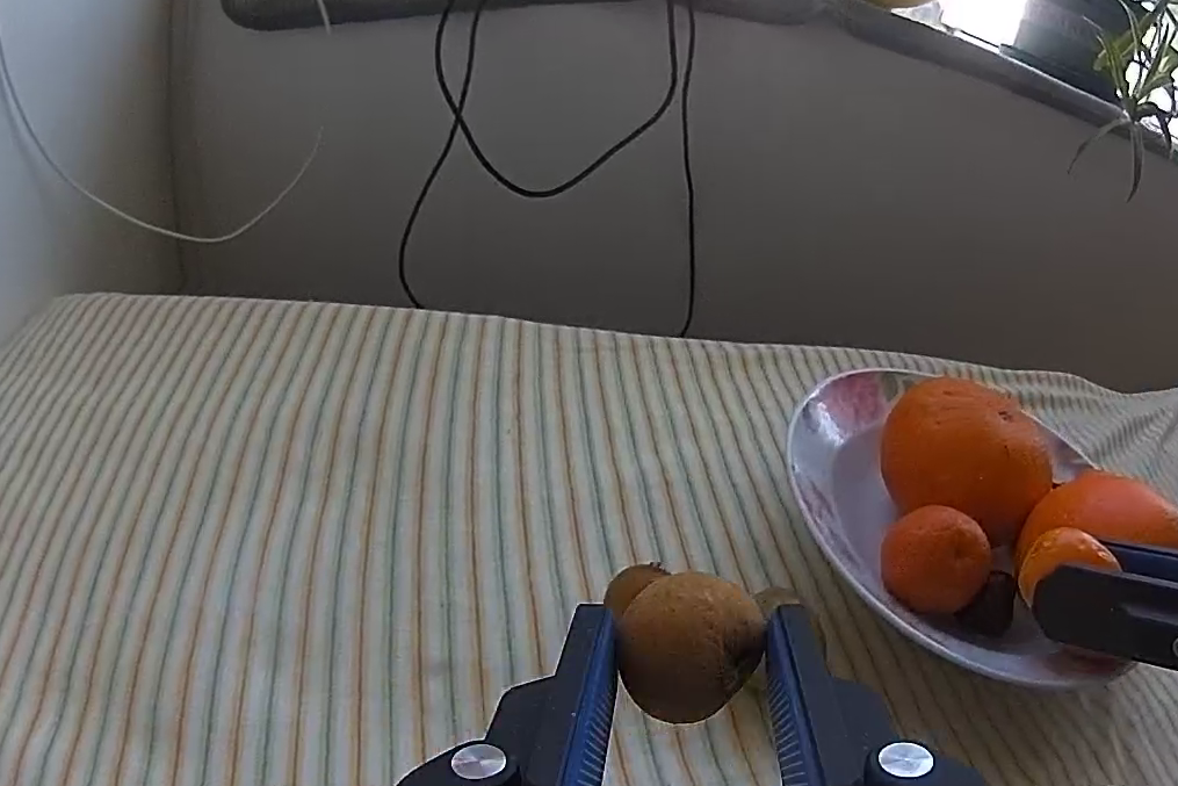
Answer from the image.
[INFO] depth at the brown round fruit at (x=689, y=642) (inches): 4.3
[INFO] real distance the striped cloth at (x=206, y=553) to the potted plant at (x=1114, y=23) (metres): 0.702
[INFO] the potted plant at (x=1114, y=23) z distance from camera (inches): 17.7
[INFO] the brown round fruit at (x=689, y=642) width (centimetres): 2.6
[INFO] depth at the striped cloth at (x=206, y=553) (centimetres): 19.8
